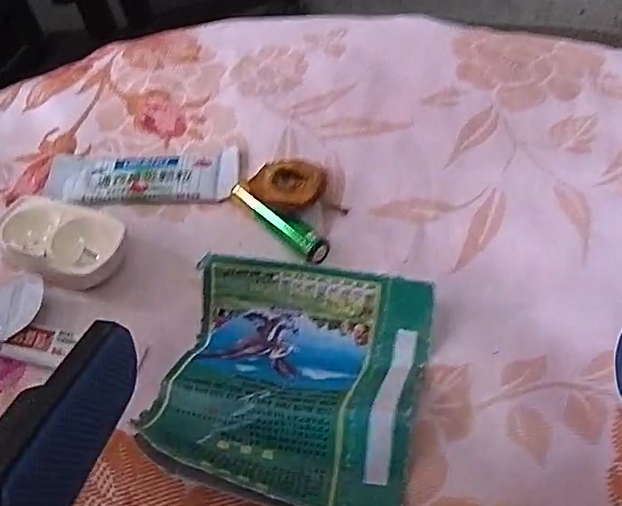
Give the pixel coordinates of a pink floral cloth. Answer in JSON. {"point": [563, 155]}
Okay, pixel (x=583, y=148) versus pixel (x=344, y=454): which one's closer to the camera? Answer in JSON. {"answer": "pixel (x=344, y=454)"}
Locate a white tray with one point. Answer in JSON. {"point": [60, 242]}
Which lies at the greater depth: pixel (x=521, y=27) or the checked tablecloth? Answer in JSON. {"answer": null}
